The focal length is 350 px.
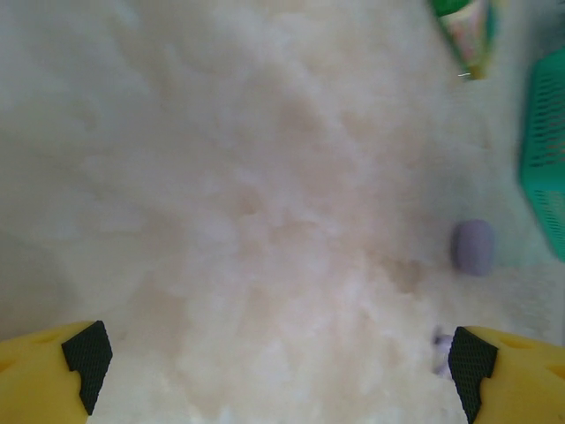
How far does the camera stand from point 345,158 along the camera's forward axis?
19.4 cm

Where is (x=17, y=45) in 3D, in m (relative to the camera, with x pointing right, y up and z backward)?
(-0.072, 0.047, -0.096)

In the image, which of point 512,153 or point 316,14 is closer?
point 316,14

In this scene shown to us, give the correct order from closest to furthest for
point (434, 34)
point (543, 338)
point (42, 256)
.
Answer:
1. point (42, 256)
2. point (434, 34)
3. point (543, 338)

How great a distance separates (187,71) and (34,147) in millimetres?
59

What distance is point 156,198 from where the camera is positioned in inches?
4.80

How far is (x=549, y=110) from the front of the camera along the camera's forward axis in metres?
0.42

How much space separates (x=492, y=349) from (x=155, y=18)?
142 millimetres

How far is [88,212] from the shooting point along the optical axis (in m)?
0.11

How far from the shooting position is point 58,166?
0.10 m

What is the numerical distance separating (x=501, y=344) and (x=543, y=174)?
41.9cm

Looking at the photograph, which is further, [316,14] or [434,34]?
[434,34]

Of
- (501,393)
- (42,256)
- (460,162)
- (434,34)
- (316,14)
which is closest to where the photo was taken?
(501,393)

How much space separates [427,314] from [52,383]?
0.820 ft

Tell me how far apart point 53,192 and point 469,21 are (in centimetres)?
30.9

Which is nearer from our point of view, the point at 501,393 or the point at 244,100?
the point at 501,393

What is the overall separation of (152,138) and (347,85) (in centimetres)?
12.2

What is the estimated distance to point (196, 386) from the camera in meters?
0.13

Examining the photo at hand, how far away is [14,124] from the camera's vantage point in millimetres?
95

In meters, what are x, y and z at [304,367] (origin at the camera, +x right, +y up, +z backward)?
(0.014, -0.075, -0.170)

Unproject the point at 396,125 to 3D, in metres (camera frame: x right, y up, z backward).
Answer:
(0.080, 0.060, -0.232)

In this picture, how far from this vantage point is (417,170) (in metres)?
0.25

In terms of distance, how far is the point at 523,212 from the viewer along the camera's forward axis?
1.452 feet
